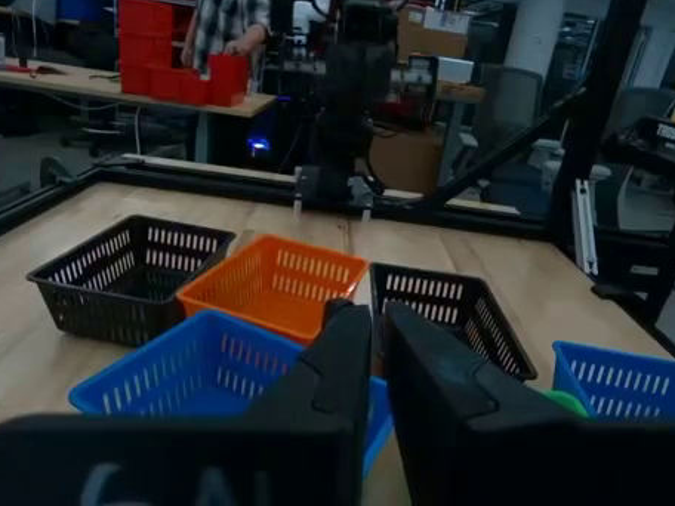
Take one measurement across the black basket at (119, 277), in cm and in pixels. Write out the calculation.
Actual size ≈ 17.7 cm
Edge pixels: (56, 325), (221, 231)
Size in pixels = √((221 − 56)² + (325 − 231)²) = 190 px
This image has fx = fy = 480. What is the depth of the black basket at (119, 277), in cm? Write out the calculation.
Distance = focal length × actual size ÷ size in pixels = 480 × 17.7 ÷ 190 = 44.7 cm
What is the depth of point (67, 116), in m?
3.984
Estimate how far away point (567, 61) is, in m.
4.018
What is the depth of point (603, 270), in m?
0.801
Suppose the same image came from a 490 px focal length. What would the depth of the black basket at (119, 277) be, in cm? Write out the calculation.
Distance = focal length × actual size ÷ size in pixels = 490 × 17.7 ÷ 190 = 45.6 cm
